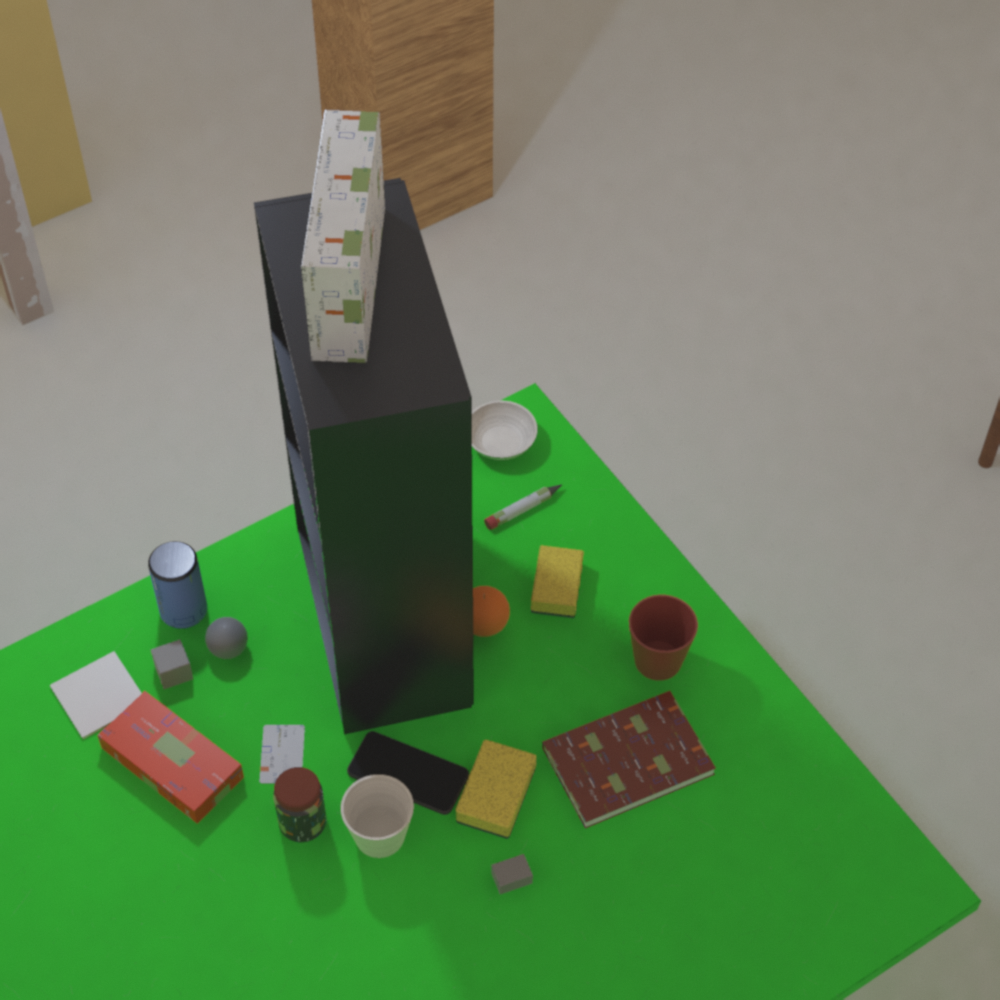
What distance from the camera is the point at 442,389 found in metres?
2.049

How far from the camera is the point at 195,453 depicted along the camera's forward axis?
142.12 inches

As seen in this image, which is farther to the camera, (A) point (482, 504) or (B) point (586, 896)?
(A) point (482, 504)

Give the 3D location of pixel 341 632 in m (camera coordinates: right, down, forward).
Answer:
(-0.193, 0.161, 2.336)

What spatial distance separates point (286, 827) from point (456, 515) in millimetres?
495

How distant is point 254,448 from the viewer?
3618mm

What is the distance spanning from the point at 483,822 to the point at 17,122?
1.973m

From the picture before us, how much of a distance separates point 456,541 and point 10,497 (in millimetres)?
1559

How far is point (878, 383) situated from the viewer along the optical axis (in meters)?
3.725

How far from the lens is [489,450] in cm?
281.2

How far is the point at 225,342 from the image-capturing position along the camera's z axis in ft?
12.386

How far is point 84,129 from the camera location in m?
4.135

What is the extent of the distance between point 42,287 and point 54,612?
28.30 inches

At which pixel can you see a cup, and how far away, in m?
[377, 814], 2.458 m

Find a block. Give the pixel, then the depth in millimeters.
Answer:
(511, 874), 2386 millimeters

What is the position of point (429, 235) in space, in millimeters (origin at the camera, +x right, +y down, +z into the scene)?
(-145, -545, 3953)

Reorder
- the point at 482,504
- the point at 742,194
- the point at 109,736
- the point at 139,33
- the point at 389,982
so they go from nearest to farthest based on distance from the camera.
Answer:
the point at 389,982, the point at 109,736, the point at 482,504, the point at 742,194, the point at 139,33

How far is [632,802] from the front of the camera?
2.455 m

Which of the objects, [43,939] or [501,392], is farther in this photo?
[501,392]
